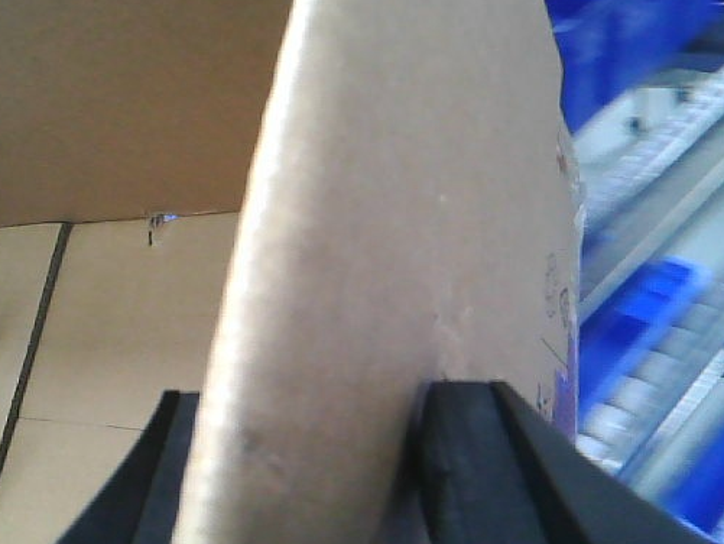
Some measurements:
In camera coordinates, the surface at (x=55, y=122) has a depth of 0.309 m.
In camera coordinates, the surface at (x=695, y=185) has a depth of 0.786 m.
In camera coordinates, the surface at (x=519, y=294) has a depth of 0.176 m.
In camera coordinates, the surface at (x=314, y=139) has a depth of 0.083 m.
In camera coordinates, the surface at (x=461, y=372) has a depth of 0.133 m.
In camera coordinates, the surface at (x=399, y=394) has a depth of 0.105 m.
